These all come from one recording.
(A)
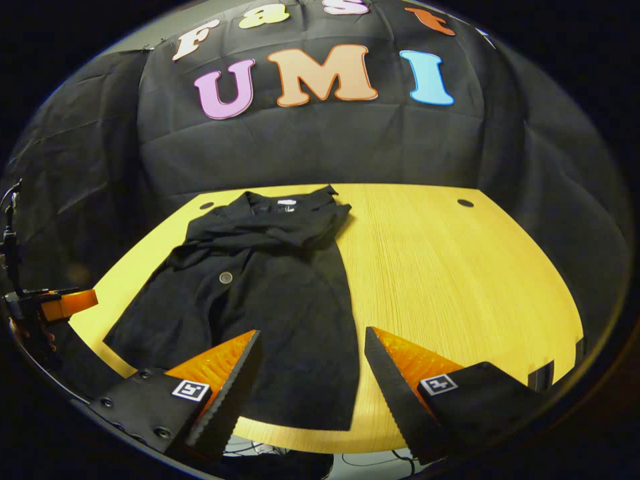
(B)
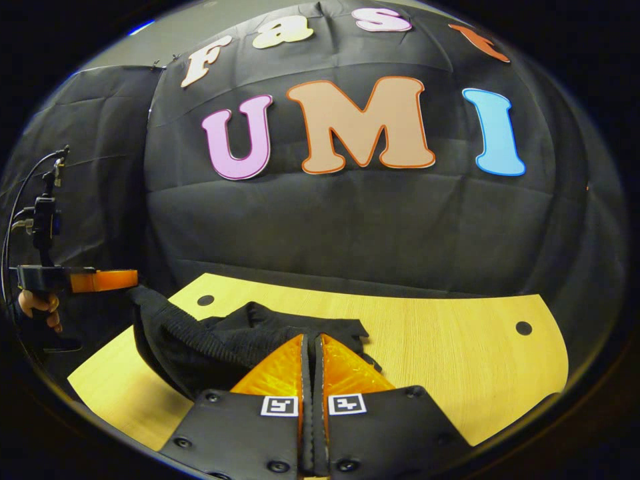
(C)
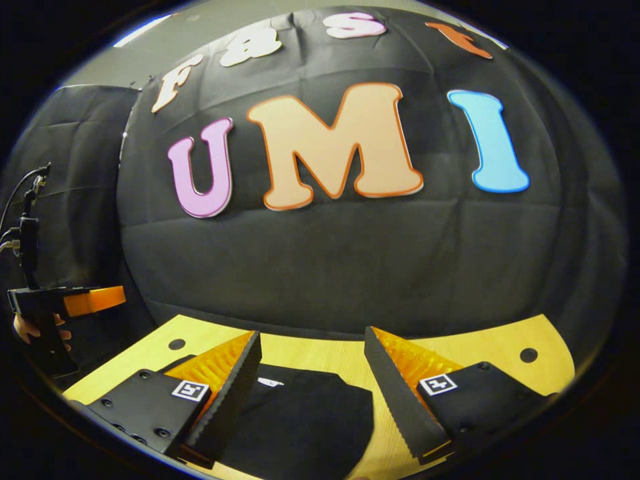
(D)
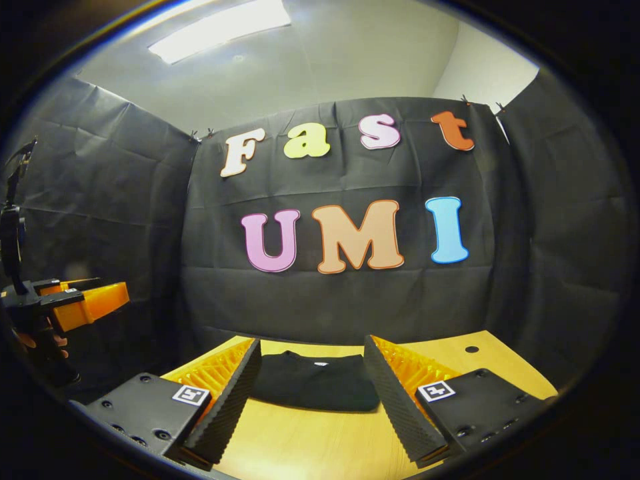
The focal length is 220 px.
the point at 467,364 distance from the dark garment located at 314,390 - 46.1cm
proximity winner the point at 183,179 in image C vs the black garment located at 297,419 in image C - the black garment located at 297,419 in image C
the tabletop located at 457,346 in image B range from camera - 29.2cm
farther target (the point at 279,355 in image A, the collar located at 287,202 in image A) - the collar located at 287,202 in image A
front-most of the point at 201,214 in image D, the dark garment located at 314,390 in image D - the dark garment located at 314,390 in image D
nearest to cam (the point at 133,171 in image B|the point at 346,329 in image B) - the point at 346,329 in image B
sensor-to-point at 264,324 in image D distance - 92.3cm
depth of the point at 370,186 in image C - 42.8cm
